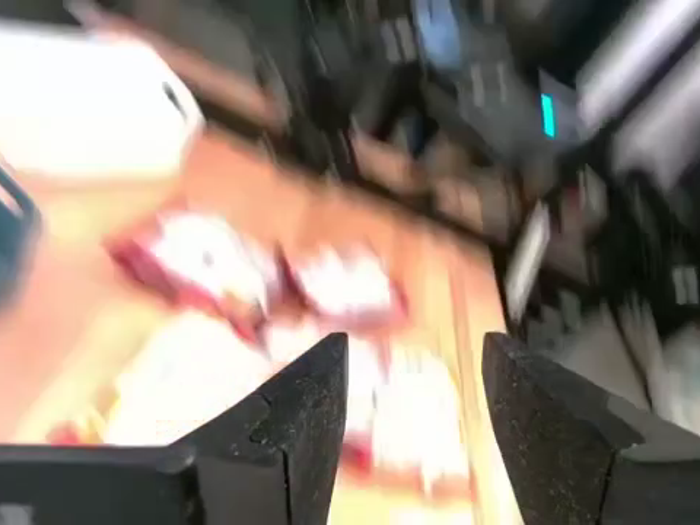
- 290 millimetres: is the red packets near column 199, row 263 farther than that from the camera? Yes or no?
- Yes
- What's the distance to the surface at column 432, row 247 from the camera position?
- 713 millimetres
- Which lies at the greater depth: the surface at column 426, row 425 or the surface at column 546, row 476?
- The surface at column 426, row 425
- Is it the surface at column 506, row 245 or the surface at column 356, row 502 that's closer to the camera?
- The surface at column 356, row 502
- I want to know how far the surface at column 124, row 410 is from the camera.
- 329 millimetres
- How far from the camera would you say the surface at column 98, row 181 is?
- 511 millimetres
